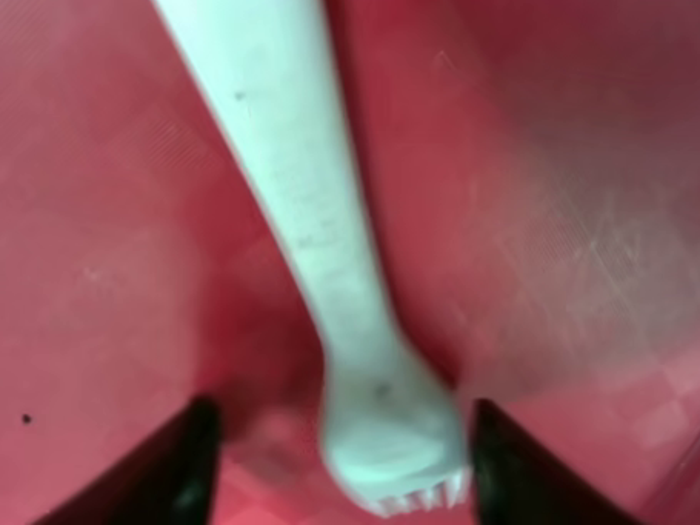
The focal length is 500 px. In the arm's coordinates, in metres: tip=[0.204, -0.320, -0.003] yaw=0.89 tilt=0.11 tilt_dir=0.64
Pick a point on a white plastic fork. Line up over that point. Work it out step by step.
White plastic fork: pixel (243, 16)
Going straight down, the gripper lands at: (340, 426)
Error right in the image: about -0.012 m
Error up in the image: about 0.071 m
Image right, in the arm's axes = (cos(yaw), sin(yaw)) = (cos(0.89), sin(0.89)) = (0.629, 0.777)
Image up, in the arm's axes = (-sin(yaw), cos(yaw)) = (-0.777, 0.629)
Move = error right * image right + error up * image up = -0.012 * (0.629, 0.777) + 0.071 * (-0.777, 0.629) = (-0.063, 0.035) m
New position = tip + move = (0.204, -0.320) + (-0.063, 0.035) = (0.141, -0.285) m
Length of the move = sqrt((-0.063)^2 + 0.035^2) = 0.072 m
Lined up already (within 0.02 m)? 0.072 >= 0.02, so no
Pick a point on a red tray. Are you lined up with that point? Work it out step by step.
Red tray: pixel (593, 108)
Going straight down, the gripper lands at: (340, 426)
Error right in the image: about 0.038 m
Error up in the image: about 0.058 m
Image right, in the arm's axes = (cos(yaw), sin(yaw)) = (cos(0.89), sin(0.89)) = (0.629, 0.777)
Image up, in the arm's axes = (-sin(yaw), cos(yaw)) = (-0.777, 0.629)
Move = error right * image right + error up * image up = 0.038 * (0.629, 0.777) + 0.058 * (-0.777, 0.629) = (-0.021, 0.066) m
New position = tip + move = (0.204, -0.320) + (-0.021, 0.066) = (0.183, -0.254) m
Length of the move = sqrt((-0.021)^2 + 0.066^2) = 0.069 m
Lined up (within 0.02 m)? 0.069 >= 0.02, so no
